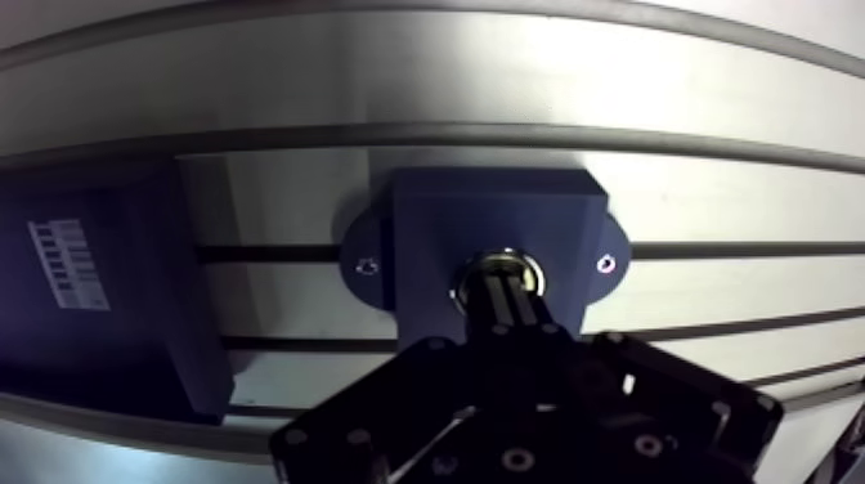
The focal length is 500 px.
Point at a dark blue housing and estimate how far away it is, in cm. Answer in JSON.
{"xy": [425, 219], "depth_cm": 16.6}
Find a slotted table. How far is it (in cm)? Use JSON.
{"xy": [386, 92], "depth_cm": 16.8}
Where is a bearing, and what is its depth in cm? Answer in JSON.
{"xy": [528, 268], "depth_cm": 17.2}
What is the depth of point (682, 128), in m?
0.173
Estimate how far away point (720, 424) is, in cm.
9.6
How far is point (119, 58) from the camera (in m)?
0.156
